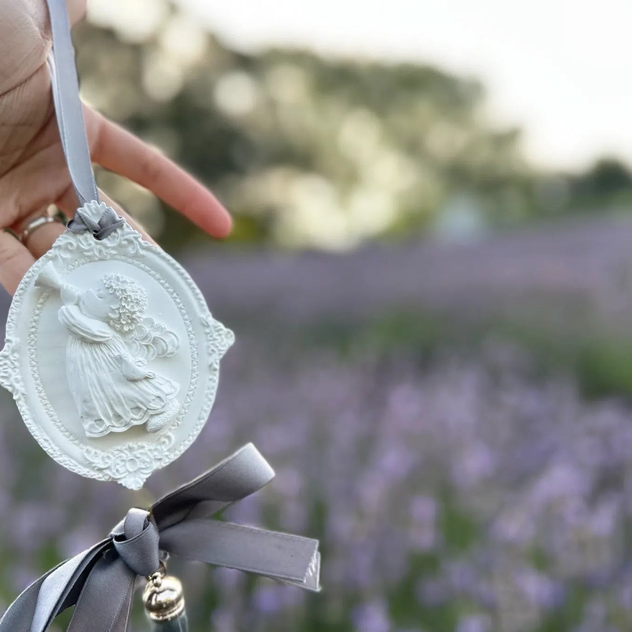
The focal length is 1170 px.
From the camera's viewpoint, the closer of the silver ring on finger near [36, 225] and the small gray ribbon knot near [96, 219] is the small gray ribbon knot.
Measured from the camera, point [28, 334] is 38.7 cm away.
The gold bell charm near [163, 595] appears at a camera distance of 39.0 cm.
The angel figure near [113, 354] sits 38.8 cm from the camera.
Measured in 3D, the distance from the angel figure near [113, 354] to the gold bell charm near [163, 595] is 8.2 cm.
